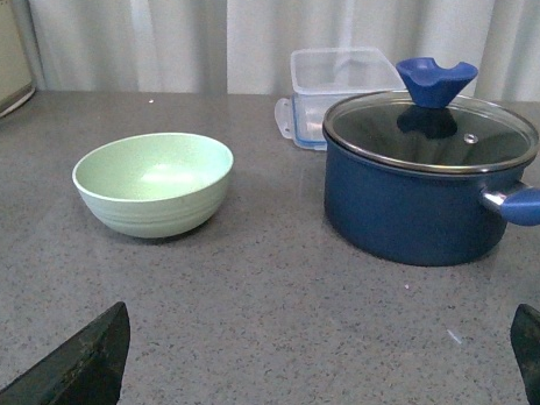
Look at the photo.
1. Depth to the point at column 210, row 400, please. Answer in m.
0.256 m
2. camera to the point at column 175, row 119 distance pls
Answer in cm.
65.6 cm
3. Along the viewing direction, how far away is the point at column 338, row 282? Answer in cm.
34.4 cm
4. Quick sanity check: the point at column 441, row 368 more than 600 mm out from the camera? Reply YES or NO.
NO
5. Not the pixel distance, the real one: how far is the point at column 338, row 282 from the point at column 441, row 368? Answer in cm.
9.6 cm
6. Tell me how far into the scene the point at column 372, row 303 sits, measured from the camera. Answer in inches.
12.7 in
